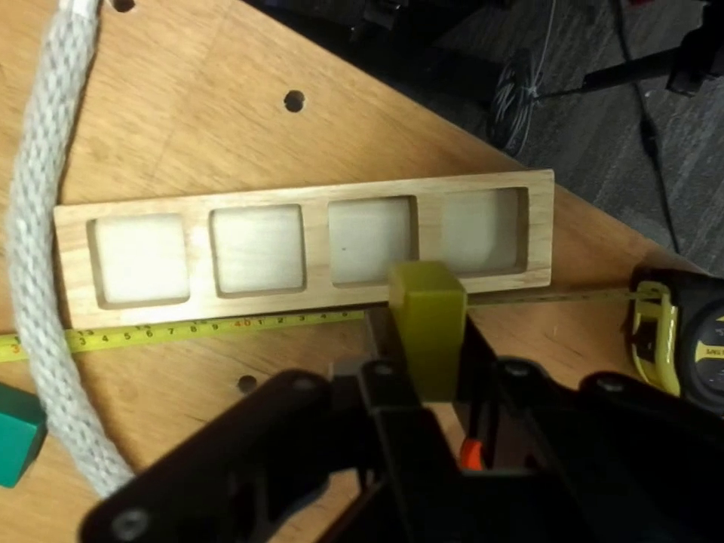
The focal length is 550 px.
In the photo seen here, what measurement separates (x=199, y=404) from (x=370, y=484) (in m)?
0.167

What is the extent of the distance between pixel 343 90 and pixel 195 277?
0.333ft

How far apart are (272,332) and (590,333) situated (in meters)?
0.154

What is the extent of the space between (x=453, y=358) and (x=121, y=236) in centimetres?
15.2

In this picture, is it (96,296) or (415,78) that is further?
(415,78)

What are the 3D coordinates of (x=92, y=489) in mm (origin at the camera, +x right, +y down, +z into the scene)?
(-127, 103, 252)

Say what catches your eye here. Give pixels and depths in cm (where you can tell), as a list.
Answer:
- white rope (37,189)
- block (430,332): 15.0 cm
- wooden board (317,248): 23.9 cm

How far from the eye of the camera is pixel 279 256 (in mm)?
241

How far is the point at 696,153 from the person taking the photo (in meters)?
1.205

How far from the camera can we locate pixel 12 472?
0.222 metres

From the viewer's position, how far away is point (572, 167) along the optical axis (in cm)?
117.2

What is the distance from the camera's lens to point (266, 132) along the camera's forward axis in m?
0.233

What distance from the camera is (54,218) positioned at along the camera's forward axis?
21.6 centimetres

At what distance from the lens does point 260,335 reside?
9.91 inches

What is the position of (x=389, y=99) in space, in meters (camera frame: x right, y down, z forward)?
(0.011, -0.074, 0.240)

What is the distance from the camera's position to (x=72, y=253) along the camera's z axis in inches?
8.67

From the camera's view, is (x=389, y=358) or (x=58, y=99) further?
(x=58, y=99)

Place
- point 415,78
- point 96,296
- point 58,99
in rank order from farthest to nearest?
1. point 415,78
2. point 96,296
3. point 58,99
